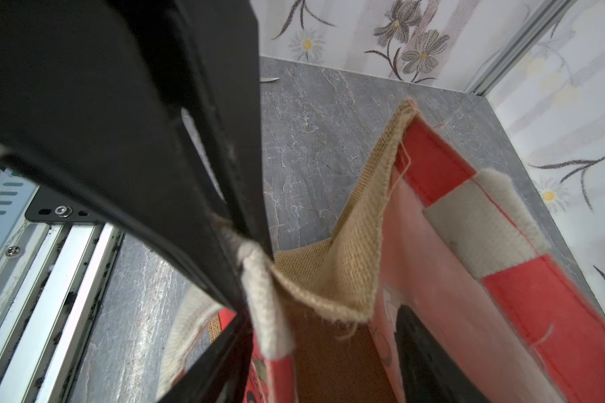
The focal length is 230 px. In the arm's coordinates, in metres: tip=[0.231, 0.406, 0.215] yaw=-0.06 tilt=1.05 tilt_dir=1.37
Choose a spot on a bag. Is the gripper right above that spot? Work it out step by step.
Bag: pixel (521, 293)
Spot straight below the gripper: (279, 340)
Gap right in the image ≈ 0.080 m
Gap up in the image ≈ 0.011 m
Image right, in the arm's axes = (cos(yaw), sin(yaw)) = (cos(-0.06), sin(-0.06)) = (0.998, -0.060)
Image up, in the arm's axes = (-sin(yaw), cos(yaw)) = (0.060, 0.998)
Move = gap right × image right + gap up × image up = 0.080 × (0.998, -0.060) + 0.011 × (0.060, 0.998) = (0.081, 0.006) m
New position = tip + move = (0.231, 0.406) + (0.081, 0.006) = (0.312, 0.412) m
Length of the move = √(0.081² + 0.006²) = 0.081 m
Lined up (within 0.02 m)? 0.081 ≥ 0.02, so no
